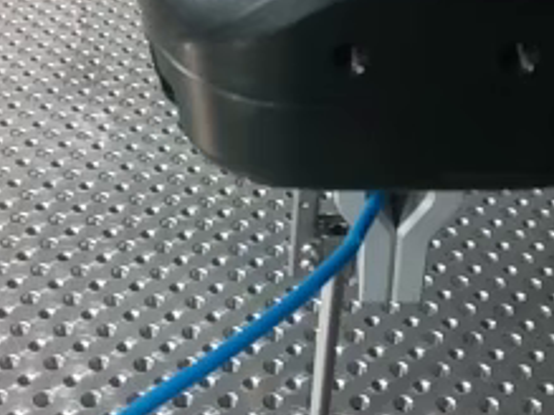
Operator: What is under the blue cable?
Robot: A metal surface covered in small holes is under the blue cable.
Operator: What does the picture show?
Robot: It shows a blue cable running from beneath a dark rounded housing near grey gripper fingers, over a perforated metal surface.
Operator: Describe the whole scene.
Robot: A silvery metal surface with rows of small holes fills the background. A large black, rounded housing covers the top, with light grey gripper fingers showing below it. A blue cable runs from near the fingers down to the lower left, and a thin grey bar extends to the bottom edge.
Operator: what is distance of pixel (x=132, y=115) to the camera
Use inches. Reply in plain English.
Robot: The depth is 20.4 inches.
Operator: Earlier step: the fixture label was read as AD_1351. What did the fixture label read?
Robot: The fixture label read AD_1351.
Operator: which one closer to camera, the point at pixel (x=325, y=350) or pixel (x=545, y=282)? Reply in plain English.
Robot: The point at pixel (x=325, y=350), by the look of it.
